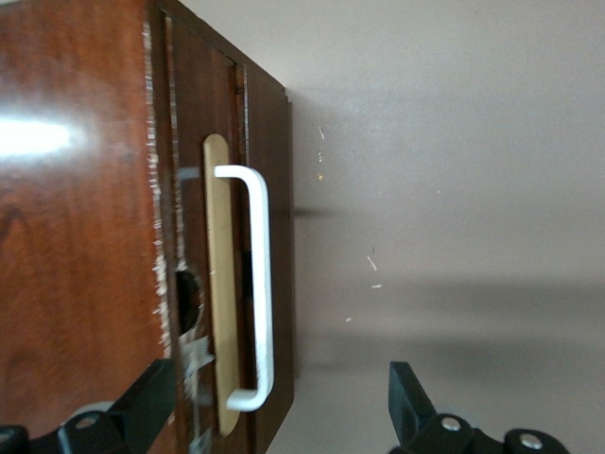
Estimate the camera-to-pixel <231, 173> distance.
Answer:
22.8 cm.
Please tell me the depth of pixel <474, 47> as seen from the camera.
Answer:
32.6 cm.
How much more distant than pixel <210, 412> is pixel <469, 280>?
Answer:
12.2 cm.
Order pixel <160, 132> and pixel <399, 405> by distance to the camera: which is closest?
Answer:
Pixel <399, 405>.
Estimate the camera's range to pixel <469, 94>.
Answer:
33.1 cm.
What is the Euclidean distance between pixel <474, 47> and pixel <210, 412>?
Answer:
36.3 cm.
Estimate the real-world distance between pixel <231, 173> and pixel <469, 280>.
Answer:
25.1 cm.
